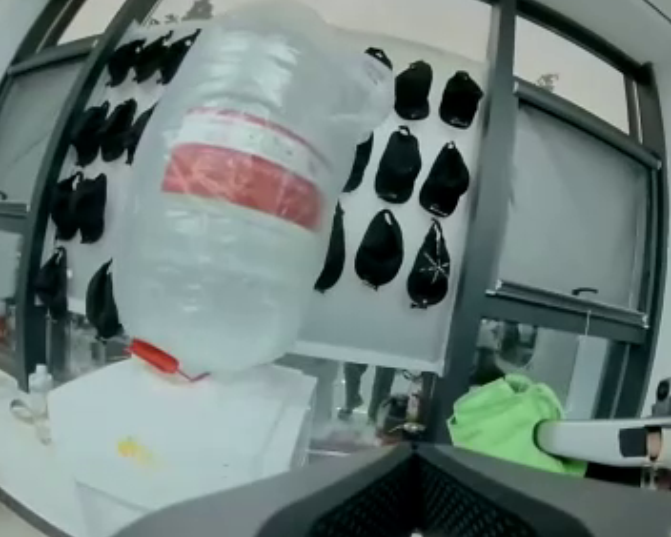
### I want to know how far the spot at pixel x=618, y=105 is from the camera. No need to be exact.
Roughly 94 centimetres from the viewpoint.

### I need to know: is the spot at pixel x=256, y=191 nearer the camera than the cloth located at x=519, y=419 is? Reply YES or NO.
NO

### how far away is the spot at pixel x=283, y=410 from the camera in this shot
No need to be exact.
The camera is 33 centimetres from the spot at pixel x=283, y=410.

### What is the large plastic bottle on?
A white box-like surface

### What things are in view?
A large clear plastic bottle, rows of black caps, a bright green cloth, a white box and dark-framed windows are in view.

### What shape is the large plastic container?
It is roughly cylindrical with rounded ends.

